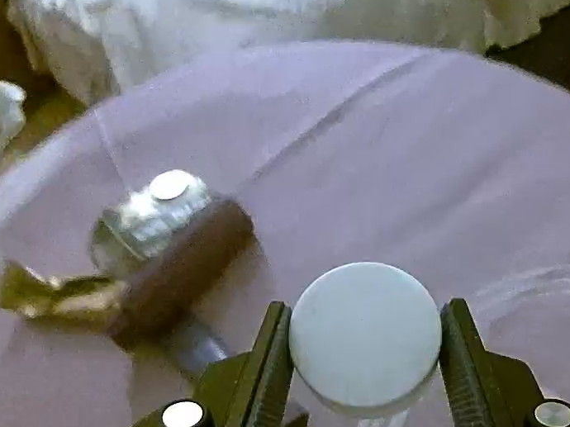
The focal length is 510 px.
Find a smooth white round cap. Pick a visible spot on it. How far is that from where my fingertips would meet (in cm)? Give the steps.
Where the fingertips would meet: pixel (362, 339), depth ≈ 12.9 cm
Smooth white round cap: pixel (363, 346), depth ≈ 11.4 cm
Ahead = object depth − fingertip depth = 11.4 − 12.9 = -1.5 cm
Right of the fingertips ≈ 0.0 cm
Down from the fingertips ≈ -0.2 cm
Total distance = √(ahead² + right² + down²) = √((-1.5)² + 0.0² + (-0.2)²) = 1.5 cm
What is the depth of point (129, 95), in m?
0.367
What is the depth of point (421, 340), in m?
0.115
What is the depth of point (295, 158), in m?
0.272
